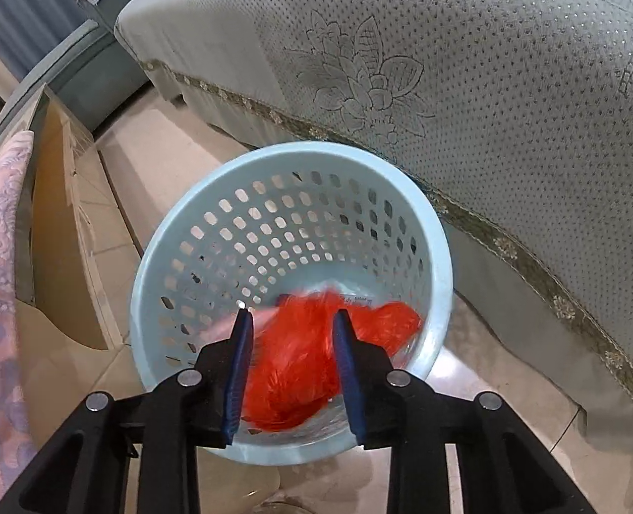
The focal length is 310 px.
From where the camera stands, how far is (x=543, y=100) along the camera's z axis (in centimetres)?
12.0

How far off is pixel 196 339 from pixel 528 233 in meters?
0.34

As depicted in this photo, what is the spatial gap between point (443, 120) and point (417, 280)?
0.13 metres

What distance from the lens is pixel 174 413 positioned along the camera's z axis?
0.200 ft

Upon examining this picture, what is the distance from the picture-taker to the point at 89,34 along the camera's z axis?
2.321ft

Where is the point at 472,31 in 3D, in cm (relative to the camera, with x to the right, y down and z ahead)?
(8.8, -12.1, 12.1)

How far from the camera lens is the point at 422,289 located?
0.24 metres

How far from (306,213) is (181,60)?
0.44 metres

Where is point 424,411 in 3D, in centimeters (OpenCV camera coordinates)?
(2.7, 3.7, 6.5)

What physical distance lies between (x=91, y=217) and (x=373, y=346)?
521 millimetres

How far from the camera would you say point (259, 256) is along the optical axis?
1.270 ft

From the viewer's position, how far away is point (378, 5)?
0.490 feet

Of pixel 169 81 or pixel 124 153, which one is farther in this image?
pixel 124 153

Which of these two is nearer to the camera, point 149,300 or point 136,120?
point 149,300

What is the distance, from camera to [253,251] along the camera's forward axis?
376 millimetres

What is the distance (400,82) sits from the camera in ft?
0.66

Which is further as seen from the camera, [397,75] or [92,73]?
[92,73]

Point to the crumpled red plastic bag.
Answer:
(321, 346)
